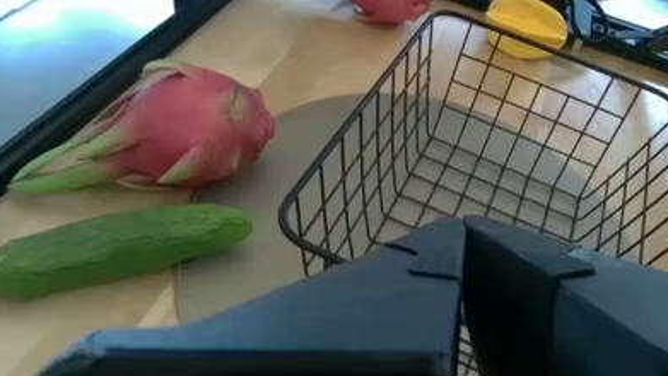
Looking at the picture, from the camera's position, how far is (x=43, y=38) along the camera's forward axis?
196.0 centimetres

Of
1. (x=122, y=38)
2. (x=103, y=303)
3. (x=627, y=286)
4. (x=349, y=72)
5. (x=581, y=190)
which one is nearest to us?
(x=627, y=286)

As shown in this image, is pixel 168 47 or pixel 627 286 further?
pixel 168 47

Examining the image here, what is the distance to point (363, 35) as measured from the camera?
66.5 cm

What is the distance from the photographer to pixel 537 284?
0.066 metres

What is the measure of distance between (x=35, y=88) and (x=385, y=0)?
1.531 metres

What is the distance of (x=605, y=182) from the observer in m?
0.499

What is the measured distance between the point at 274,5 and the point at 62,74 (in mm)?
1432

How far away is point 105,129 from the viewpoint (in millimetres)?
434

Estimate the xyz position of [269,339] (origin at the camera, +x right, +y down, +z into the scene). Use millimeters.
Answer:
(-5, 12, 45)

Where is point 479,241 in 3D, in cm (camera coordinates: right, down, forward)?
(2.3, 0.8, 8.5)

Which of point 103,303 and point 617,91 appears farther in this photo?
point 617,91

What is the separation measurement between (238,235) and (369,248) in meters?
0.103

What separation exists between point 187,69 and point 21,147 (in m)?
0.138

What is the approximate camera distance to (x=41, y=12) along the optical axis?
6.702 ft

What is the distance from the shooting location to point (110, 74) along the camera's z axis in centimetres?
53.2

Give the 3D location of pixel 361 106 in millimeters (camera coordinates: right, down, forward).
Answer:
(20, -55, 375)

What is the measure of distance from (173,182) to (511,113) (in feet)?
1.183

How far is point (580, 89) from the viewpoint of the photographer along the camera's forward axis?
0.631 m

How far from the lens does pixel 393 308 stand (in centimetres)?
5.5

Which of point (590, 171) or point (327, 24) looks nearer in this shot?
point (590, 171)

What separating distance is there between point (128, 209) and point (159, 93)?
9.0 centimetres

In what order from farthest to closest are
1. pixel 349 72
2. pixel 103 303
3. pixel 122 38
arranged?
pixel 122 38, pixel 349 72, pixel 103 303
